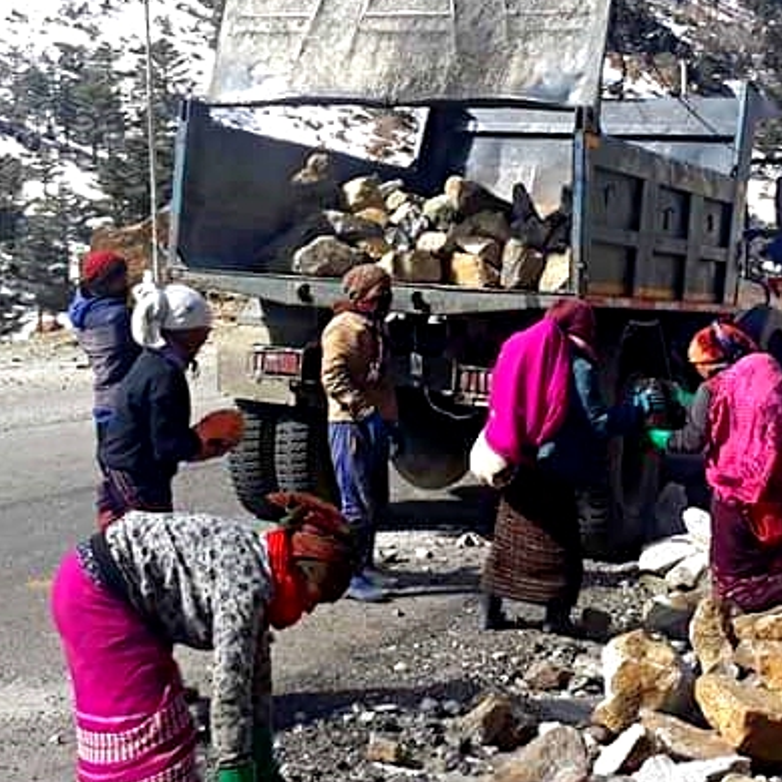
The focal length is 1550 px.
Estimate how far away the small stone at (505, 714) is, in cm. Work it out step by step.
Opposite edges: (458, 721), (543, 721)
Real size ≈ 27.1 cm
Apparent size = 543 - 458 = 85 px
Distance = focal length × real size / apparent size = 1550 × 27.1 / 85 = 494.2 cm
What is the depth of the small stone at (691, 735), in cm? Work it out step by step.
Opposite edges: (639, 721), (733, 755)
Real size ≈ 29.7 cm
Apparent size = √((733 - 639)² + (755 - 721)²) = 100 px
Distance = focal length × real size / apparent size = 1550 × 29.7 / 100 = 460.4 cm
